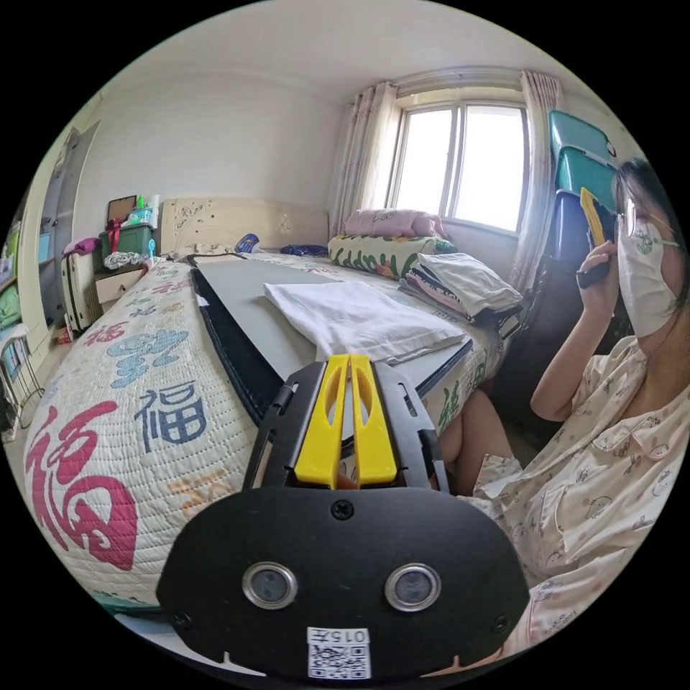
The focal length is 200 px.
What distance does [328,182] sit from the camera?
273.2 cm

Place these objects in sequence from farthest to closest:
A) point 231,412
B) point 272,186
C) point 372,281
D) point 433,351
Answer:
1. point 272,186
2. point 372,281
3. point 433,351
4. point 231,412

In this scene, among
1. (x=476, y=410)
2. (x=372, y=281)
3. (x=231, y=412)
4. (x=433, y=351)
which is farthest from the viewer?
(x=372, y=281)

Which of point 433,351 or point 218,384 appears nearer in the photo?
point 218,384

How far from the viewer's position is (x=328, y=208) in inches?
116.44

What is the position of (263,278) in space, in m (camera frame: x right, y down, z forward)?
(-0.405, -0.354, 0.874)

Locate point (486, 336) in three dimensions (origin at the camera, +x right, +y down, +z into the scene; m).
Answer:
(0.592, -0.069, 0.742)

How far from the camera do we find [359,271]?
1.68m

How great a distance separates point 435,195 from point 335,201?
1533 mm

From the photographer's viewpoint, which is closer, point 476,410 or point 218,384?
point 218,384

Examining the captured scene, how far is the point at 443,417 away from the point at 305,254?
8.746ft

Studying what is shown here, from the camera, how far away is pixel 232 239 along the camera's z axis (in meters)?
2.20

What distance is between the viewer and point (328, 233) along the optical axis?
313.3 cm

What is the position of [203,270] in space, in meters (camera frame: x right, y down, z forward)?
(-0.927, -0.524, 1.025)

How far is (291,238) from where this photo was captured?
2.79 m

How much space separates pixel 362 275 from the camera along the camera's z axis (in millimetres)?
1452

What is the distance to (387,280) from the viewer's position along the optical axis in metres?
1.41

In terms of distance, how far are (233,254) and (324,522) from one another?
2531 mm

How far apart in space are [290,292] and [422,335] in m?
0.39

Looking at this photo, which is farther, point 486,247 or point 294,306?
point 486,247

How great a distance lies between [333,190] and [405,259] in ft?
7.94

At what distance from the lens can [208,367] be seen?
0.29 meters

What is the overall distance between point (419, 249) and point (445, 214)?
1291 mm
